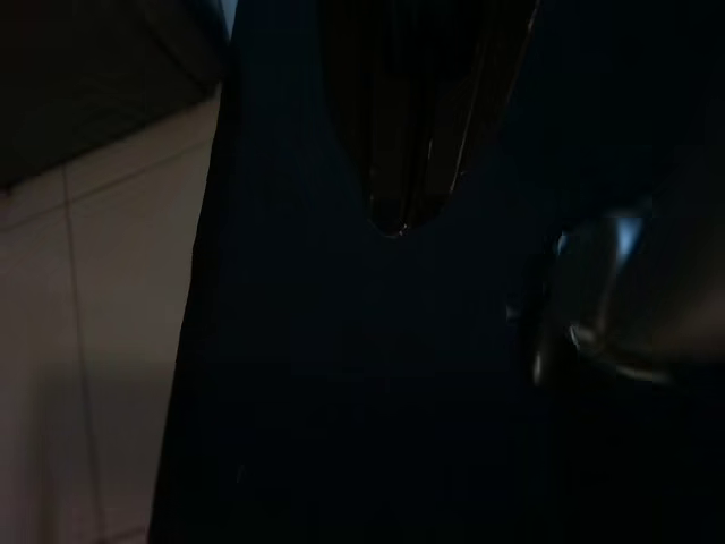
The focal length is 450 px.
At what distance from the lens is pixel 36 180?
922 millimetres

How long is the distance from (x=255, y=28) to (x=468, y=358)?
745mm

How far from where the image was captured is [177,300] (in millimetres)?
787

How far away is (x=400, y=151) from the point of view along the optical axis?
7.6 cm

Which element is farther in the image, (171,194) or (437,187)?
(171,194)

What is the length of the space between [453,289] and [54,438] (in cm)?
73.6

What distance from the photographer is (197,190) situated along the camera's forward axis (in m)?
0.835

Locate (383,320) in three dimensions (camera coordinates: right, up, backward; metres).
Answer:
(0.029, -0.059, -0.657)

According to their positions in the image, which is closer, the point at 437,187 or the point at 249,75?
the point at 437,187

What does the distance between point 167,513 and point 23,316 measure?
478 millimetres

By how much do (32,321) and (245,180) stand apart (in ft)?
1.603

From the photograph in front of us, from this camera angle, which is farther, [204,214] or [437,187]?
[204,214]

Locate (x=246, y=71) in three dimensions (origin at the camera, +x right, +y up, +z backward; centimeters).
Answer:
(-22.4, 39.6, -85.5)

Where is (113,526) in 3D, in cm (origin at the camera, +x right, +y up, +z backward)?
(-40.4, -39.8, -72.0)

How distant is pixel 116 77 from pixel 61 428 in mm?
627

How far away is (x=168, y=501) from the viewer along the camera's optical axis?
2.285 feet

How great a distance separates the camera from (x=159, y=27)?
29.88 inches

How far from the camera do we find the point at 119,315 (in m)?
0.808

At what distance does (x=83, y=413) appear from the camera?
0.784 m

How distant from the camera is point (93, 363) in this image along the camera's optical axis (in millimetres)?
800

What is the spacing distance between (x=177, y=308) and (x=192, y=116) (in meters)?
0.386
